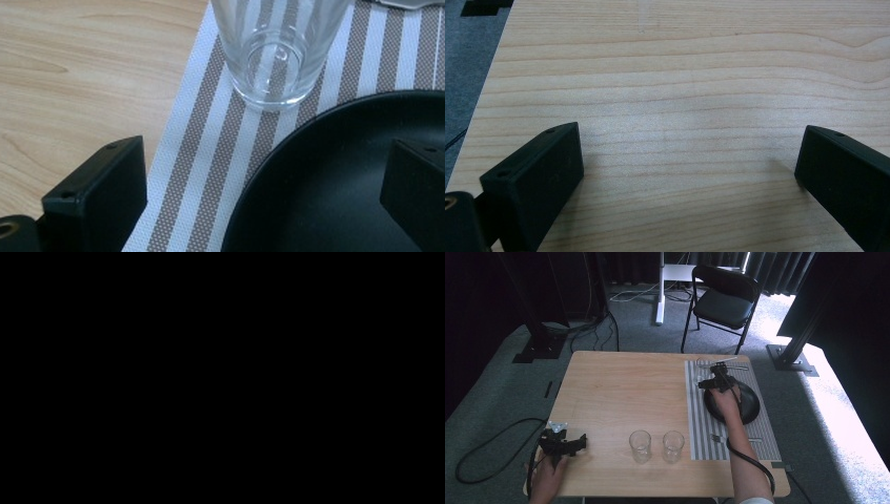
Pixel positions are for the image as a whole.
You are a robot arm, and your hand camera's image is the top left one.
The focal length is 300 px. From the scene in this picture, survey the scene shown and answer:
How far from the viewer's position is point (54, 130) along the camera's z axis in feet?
0.695

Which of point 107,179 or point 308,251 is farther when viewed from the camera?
point 308,251

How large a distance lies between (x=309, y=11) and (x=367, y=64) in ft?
0.352

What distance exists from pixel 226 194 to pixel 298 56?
0.092m

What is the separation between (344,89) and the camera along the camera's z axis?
0.194m

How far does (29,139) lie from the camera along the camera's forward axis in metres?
0.212

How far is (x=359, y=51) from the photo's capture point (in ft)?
0.662

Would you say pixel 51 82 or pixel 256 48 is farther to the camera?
pixel 51 82

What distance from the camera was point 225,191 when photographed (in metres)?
0.182

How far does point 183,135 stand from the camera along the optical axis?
0.198m

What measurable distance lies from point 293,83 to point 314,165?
4.7 centimetres

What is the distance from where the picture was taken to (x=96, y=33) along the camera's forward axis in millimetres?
235

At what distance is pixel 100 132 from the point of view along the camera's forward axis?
207 mm

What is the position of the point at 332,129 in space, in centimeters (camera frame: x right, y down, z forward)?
(6.0, 0.2, 16.4)

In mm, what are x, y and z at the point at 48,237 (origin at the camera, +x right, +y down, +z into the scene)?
(-38, 25, 66)

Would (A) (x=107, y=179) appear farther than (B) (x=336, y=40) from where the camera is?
No

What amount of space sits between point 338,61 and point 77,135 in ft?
0.605
